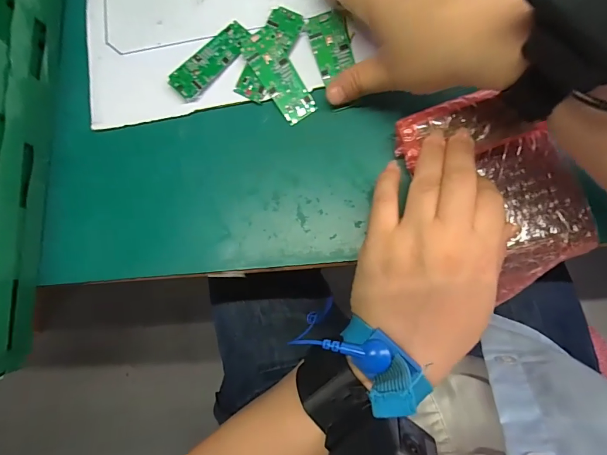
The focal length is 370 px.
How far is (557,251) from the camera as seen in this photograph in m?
0.243

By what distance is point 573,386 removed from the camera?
0.208m

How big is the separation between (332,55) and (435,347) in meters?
0.214

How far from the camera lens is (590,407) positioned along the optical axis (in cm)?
19.1

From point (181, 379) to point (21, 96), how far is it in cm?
94.6

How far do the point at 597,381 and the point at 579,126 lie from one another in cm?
14.3

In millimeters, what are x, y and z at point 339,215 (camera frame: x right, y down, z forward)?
(26, -9, 269)

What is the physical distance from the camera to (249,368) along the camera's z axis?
17.68 inches

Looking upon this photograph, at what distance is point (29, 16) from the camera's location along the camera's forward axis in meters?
0.283

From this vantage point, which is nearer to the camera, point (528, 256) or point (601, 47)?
point (601, 47)

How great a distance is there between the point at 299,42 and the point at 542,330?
384 mm

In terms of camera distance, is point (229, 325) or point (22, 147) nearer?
point (22, 147)

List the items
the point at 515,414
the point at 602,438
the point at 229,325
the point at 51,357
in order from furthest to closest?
the point at 51,357 > the point at 229,325 > the point at 515,414 > the point at 602,438

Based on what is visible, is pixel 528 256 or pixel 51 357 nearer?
pixel 528 256

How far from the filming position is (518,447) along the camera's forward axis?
18.0cm

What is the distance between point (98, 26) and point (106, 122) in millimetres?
86

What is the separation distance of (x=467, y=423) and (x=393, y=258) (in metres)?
0.119

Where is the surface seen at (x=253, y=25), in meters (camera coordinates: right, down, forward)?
(-0.039, -0.161, 0.294)

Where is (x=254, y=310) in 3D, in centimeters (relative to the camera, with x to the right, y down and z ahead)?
(-6.3, 10.7, 47.6)

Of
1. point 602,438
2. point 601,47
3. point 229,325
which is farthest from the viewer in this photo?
point 229,325

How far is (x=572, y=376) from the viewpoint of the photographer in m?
0.216

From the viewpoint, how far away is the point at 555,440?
17.9 cm

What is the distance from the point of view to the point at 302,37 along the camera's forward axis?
0.924 ft
